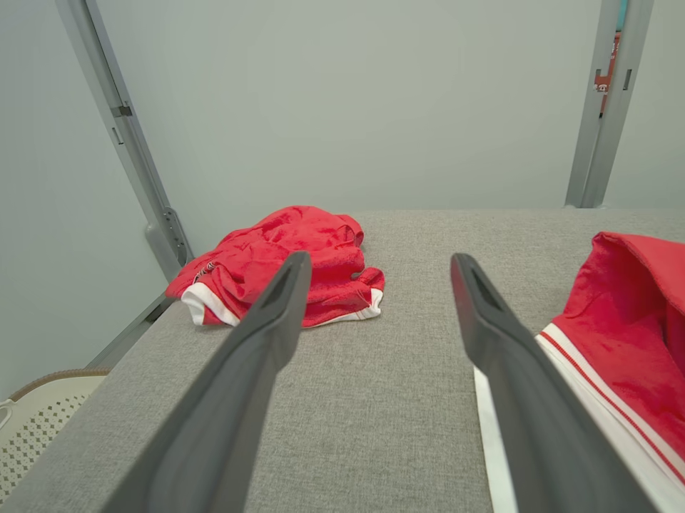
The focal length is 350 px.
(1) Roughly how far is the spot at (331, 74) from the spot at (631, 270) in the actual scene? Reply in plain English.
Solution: About 61.8 cm apart.
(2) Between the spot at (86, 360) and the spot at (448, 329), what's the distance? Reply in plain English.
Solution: I'd say 70.7 cm.
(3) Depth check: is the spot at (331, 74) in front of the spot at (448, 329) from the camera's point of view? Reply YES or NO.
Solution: NO.
